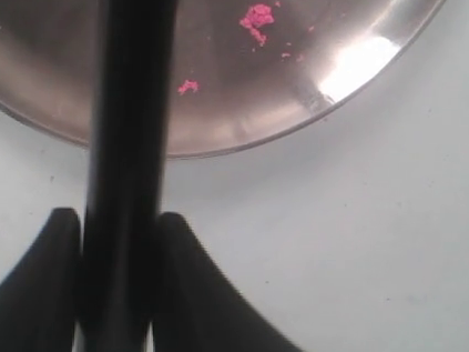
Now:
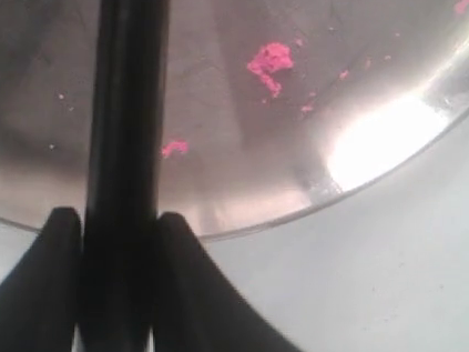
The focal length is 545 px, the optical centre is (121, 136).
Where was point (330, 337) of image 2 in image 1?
[319, 247]
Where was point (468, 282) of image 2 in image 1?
[427, 201]
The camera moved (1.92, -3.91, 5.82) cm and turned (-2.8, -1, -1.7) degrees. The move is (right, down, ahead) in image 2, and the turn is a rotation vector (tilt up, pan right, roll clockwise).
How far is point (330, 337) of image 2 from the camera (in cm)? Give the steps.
Same point in image 1: (319, 247)
Lens distortion: small
With the camera's turn undone = (319, 247) rotated by (2.8, 1, 1.7) degrees = (325, 226)
Parallax in y = 226 - 337 = -111 px
Pixels from centre = 226 - 136 = 90 px
Depth = (focal length · move down - pixels from centre · move ahead) / parallax = (545 · (-3.91) - 90 · 5.82) / (-111) = (-2130.95 - 523.8) / (-111) = -2654.75 / (-111) = 23.9 cm
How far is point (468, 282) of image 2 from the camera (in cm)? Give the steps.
Same point in image 1: (427, 201)
Lens distortion: small
With the camera's turn undone = (427, 201) rotated by (2.8, 1, 1.7) degrees = (436, 184)
Parallax in y = 184 - 282 = -98 px
Pixels from centre = 184 - 136 = 48 px
Depth = (focal length · move down - pixels from centre · move ahead) / parallax = (545 · (-3.91) - 48 · 5.82) / (-98) = (-2130.95 - 279.36) / (-98) = -2410.31 / (-98) = 24.6 cm
